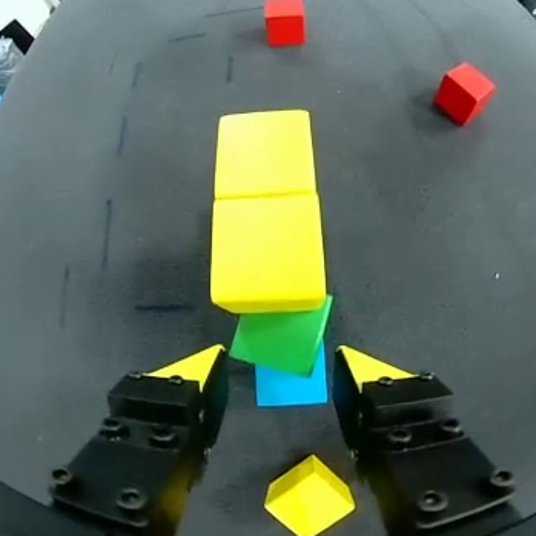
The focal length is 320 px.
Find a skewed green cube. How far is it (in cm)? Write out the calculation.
Pixel: (283, 343)
Edges: (242, 317), (322, 338)
Size in pixels = √((322 − 242)² + (338 − 317)²) = 83 px
Actual size ≈ 2.9 cm
Distance = focal length × actual size ÷ size in pixels = 320 × 2.9 ÷ 83 = 11.2 cm
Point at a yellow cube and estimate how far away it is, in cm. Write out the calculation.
Pixel: (266, 255)
Edges: (211, 256), (321, 252)
Size in pixels = √((321 − 211)² + (256 − 252)²) = 110 px
Actual size ≈ 3.0 cm
Distance = focal length × actual size ÷ size in pixels = 320 × 3.0 ÷ 110 = 8.7 cm
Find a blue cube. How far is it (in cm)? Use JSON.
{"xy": [280, 389], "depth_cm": 12.6}
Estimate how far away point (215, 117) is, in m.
0.215
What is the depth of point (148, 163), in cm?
20.6
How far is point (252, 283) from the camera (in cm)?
8.4
